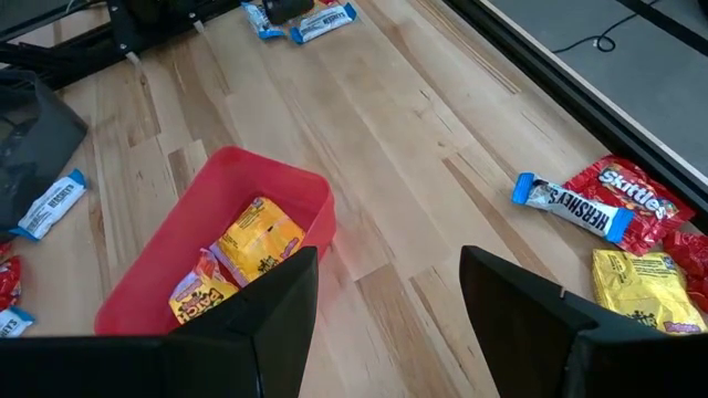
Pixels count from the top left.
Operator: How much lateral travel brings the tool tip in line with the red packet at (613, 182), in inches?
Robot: Right: 8.4 inches.
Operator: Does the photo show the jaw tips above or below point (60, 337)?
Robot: Above.
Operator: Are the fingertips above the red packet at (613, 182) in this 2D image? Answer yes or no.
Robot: No.
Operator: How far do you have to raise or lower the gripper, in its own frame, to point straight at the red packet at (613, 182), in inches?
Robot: Down: 1.7 inches.
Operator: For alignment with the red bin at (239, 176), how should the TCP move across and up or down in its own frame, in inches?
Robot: Left: 5.2 inches and down: 1.9 inches.
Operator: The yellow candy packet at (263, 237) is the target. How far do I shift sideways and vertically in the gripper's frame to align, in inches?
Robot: Left: 4.1 inches and down: 3.9 inches.
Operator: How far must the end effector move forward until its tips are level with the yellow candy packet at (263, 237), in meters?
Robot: 0.210 meters.
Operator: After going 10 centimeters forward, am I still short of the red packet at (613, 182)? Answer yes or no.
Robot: Yes.
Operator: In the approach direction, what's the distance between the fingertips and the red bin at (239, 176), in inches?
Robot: 9.5 inches.
